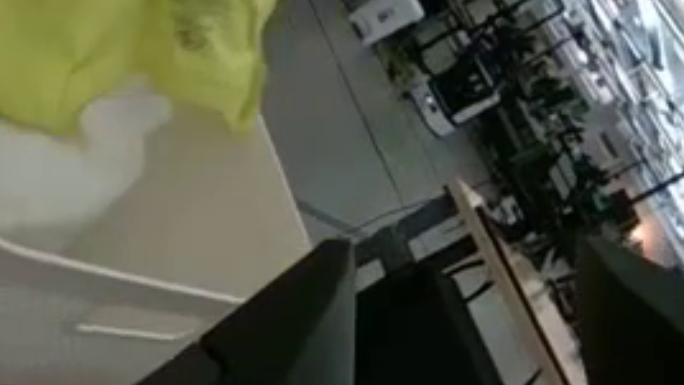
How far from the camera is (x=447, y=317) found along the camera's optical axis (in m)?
2.378

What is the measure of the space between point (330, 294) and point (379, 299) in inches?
96.71

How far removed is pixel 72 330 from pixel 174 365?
0.339 m

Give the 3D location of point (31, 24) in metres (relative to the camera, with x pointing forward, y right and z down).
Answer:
(0.427, -0.160, -0.087)

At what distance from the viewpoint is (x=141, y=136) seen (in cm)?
61.0

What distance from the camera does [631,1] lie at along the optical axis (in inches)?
232.57

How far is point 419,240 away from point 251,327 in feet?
9.031

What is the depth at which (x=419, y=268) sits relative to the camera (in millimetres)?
2492

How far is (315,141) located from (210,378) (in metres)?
4.414

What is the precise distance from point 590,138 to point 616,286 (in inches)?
239.42

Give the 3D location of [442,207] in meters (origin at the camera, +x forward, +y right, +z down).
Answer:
(2.737, 0.338, 0.047)

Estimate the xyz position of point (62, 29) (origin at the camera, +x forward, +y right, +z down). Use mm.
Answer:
(432, -146, -86)

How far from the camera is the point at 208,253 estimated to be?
578mm

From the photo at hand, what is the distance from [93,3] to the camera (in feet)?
1.405

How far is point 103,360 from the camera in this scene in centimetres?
44.6

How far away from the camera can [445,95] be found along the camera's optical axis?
6.164 metres

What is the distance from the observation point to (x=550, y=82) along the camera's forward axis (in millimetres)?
6011
